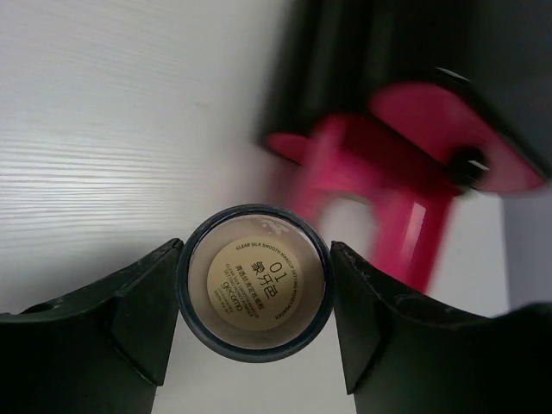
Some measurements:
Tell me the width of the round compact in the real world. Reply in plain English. 5.8 cm wide.
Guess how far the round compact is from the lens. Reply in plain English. Close to 12.3 cm.
